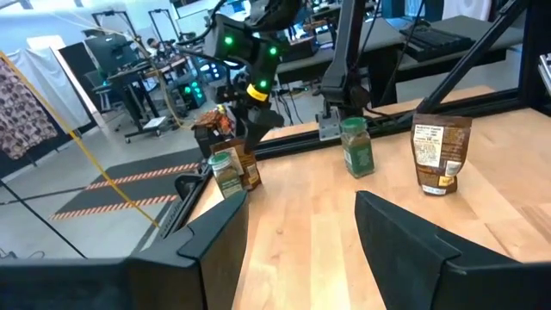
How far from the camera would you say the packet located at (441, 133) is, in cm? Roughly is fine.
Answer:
Close to 41 centimetres.
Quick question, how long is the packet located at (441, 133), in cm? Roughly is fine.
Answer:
It's about 12 centimetres long.
